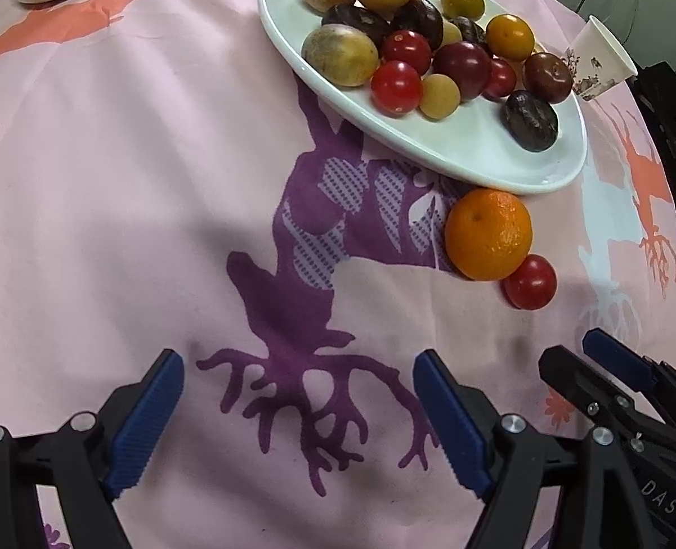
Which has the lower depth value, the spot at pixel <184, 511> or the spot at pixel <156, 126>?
the spot at pixel <184, 511>
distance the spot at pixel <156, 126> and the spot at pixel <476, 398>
178 mm
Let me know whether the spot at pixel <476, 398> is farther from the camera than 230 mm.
no
